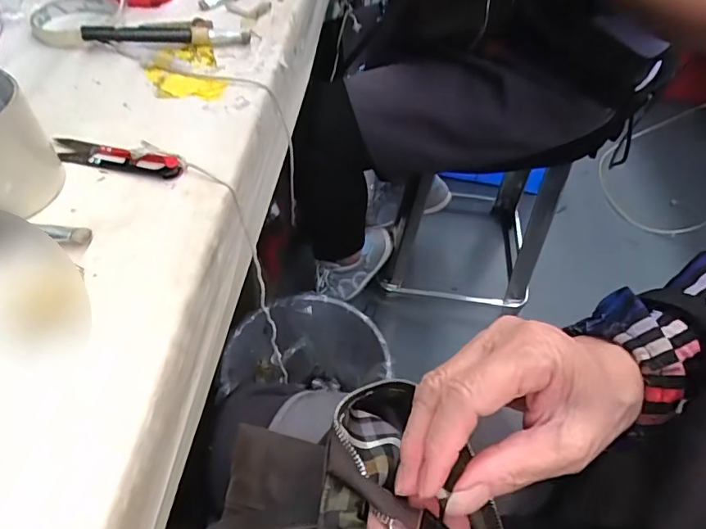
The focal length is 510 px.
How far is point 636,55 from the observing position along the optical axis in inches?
25.55

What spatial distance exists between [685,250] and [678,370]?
4.228 feet

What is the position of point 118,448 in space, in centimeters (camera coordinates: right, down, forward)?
(-11.6, 9.1, 25.3)

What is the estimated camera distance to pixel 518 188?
1.233 meters

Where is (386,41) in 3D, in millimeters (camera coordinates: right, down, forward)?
(47, -309, 707)

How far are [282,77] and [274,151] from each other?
0.080 m

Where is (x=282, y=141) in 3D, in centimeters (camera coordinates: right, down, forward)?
(-6.6, -11.5, 47.5)

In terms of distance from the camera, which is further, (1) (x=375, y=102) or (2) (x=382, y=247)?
(2) (x=382, y=247)

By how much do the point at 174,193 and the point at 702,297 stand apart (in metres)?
0.341

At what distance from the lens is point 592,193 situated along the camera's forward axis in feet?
4.350

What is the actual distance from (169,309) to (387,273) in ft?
2.535

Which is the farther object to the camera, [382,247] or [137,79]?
[382,247]

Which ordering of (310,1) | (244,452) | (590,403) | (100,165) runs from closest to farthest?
(590,403), (244,452), (100,165), (310,1)

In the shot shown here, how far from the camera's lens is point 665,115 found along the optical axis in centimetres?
136.6

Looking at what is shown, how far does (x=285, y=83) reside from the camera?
1.610 feet

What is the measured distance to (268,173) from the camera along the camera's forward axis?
0.438 metres

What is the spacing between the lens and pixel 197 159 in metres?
0.378

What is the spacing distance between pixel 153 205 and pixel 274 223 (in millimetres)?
367

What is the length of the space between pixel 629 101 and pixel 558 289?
723 mm

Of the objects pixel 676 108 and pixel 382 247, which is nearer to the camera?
pixel 382 247

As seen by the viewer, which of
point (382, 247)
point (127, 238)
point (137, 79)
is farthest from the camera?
point (382, 247)

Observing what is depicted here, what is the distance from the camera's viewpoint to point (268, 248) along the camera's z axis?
0.758 m

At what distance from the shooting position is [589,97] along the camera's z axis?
26.42 inches
